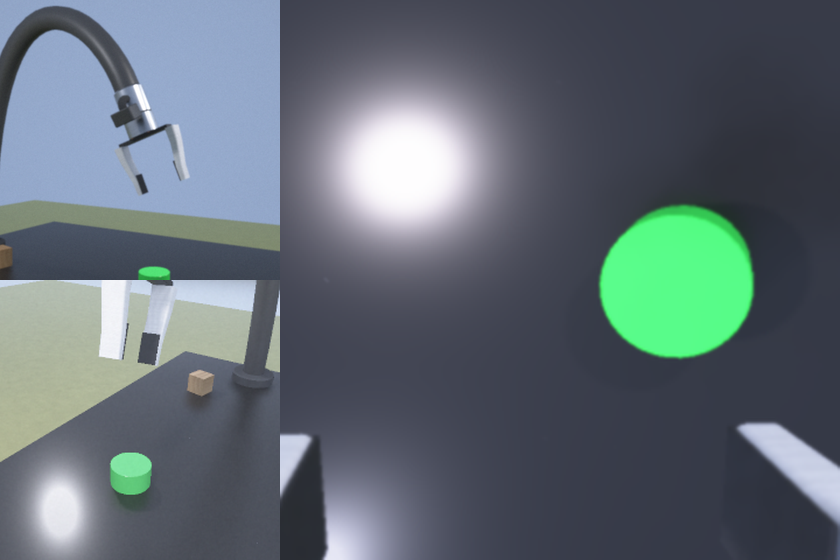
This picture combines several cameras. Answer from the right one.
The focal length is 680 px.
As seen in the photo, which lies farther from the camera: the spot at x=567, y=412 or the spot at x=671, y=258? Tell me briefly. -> Probably the spot at x=567, y=412.
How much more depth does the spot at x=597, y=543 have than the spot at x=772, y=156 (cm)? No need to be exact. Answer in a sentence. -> The spot at x=597, y=543 sits 5 cm further back.
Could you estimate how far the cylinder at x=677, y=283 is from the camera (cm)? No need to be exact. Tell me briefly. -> 26 cm from the camera.
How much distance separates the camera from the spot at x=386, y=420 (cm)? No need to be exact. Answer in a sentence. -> It's 34 cm away.
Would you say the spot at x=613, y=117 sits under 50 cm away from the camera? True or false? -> True
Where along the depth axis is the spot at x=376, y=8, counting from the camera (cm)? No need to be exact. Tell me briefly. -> Roughly 29 cm from the viewpoint.
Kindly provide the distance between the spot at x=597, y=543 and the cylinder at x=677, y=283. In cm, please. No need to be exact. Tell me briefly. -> Estimated: 14 cm.
